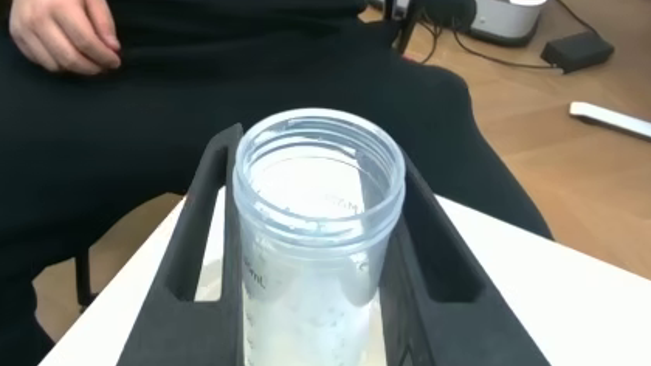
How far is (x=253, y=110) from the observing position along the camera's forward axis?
498 millimetres

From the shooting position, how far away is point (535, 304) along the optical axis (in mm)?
256

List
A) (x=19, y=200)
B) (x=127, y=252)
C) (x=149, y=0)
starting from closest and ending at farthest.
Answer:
1. (x=19, y=200)
2. (x=149, y=0)
3. (x=127, y=252)

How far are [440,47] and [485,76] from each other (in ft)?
0.605

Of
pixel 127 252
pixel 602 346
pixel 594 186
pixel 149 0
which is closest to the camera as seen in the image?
pixel 602 346

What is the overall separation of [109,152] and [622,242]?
1.185m

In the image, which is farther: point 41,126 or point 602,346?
point 41,126

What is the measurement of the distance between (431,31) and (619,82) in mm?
592

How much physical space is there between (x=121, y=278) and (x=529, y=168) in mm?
1293

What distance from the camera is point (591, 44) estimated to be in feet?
5.620

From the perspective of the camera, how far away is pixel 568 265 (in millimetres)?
273

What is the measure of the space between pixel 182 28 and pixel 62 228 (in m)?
0.232

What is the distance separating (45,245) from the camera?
453 mm

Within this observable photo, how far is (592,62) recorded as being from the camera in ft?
5.588

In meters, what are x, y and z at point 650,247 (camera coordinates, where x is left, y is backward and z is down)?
(-0.732, -1.241, 0.145)

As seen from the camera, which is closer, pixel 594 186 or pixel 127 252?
pixel 127 252

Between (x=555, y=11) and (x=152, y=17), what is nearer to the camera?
(x=152, y=17)

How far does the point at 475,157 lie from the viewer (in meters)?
0.515

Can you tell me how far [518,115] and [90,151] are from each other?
1311 millimetres

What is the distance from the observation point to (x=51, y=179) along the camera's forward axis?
1.449ft

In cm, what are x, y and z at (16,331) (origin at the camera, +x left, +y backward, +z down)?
(31.9, -48.2, 15.3)

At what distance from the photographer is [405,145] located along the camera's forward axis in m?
0.505

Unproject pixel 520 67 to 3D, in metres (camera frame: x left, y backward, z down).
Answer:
(-0.609, -1.662, -0.368)
